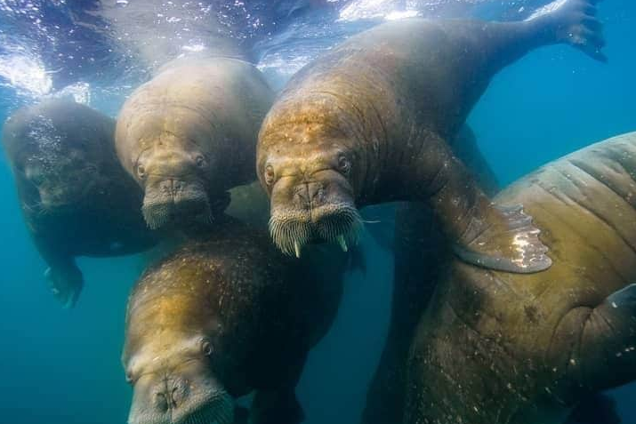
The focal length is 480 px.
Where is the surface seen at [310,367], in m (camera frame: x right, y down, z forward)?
(-0.28, 6.35, 19.34)

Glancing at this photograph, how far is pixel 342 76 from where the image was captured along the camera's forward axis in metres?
4.54

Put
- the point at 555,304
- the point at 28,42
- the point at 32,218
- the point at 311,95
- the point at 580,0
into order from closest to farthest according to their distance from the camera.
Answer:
1. the point at 555,304
2. the point at 311,95
3. the point at 32,218
4. the point at 580,0
5. the point at 28,42

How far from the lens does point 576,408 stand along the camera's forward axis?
13.6 feet

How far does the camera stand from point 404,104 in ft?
15.1

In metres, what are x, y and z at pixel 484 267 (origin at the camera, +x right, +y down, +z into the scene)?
(1.36, 0.45, 3.84)

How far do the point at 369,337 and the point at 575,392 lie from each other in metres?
17.7

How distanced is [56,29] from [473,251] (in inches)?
442

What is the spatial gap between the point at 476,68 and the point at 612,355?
4.34 meters

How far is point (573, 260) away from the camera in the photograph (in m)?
3.65

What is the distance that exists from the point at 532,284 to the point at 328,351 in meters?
17.5

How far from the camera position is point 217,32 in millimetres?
12650

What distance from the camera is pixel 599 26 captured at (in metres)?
9.53

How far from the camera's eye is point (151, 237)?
20.6 feet

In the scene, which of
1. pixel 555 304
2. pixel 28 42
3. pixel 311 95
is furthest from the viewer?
pixel 28 42

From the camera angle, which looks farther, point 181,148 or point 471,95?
point 471,95

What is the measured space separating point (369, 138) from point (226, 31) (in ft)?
33.0

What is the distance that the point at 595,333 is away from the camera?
320 cm

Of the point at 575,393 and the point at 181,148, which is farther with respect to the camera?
the point at 181,148

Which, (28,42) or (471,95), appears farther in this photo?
(28,42)

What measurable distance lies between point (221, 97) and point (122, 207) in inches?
71.9

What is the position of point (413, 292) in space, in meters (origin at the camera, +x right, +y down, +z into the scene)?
(1.07, 0.90, 5.31)

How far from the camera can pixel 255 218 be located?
5.51 metres
